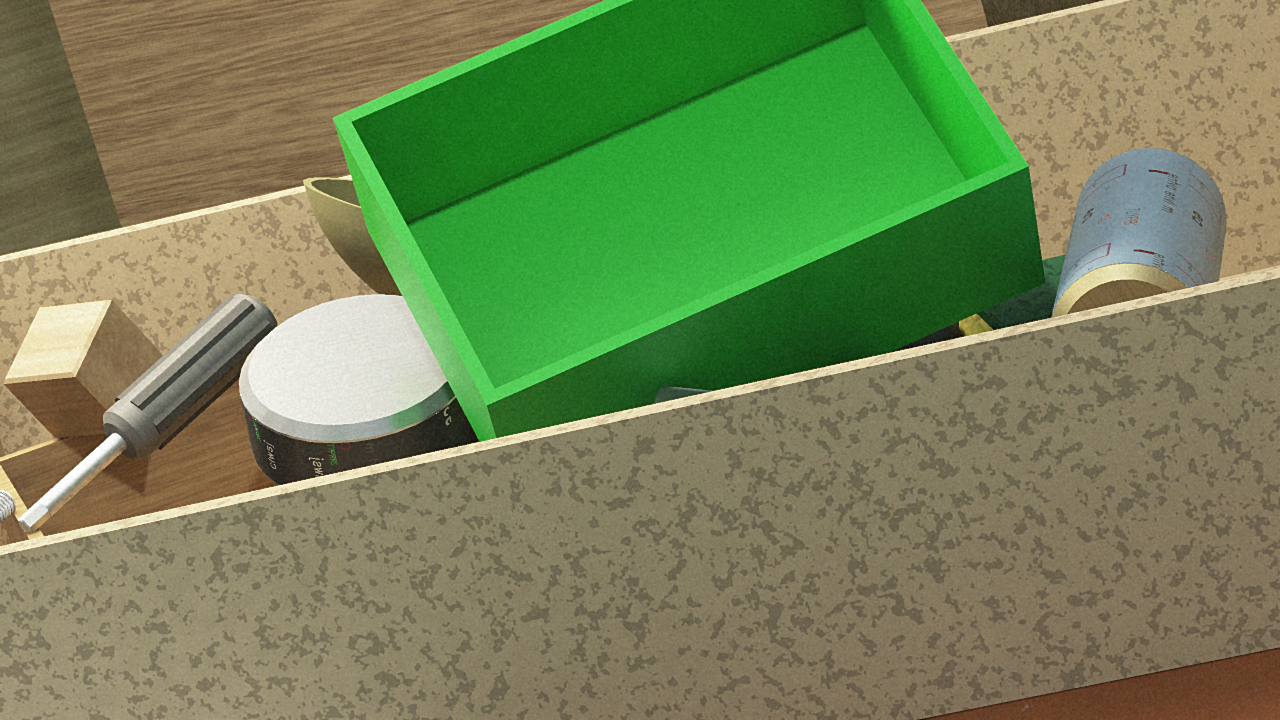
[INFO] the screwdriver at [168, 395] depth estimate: 6 feet
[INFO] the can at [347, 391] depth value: 6 feet
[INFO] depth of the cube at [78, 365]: 6 feet
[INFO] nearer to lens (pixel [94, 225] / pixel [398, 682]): Pixel [398, 682]
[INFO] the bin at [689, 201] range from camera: 6 feet
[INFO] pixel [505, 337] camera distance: 6 feet
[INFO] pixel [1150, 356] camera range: 5 feet
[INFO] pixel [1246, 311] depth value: 5 feet
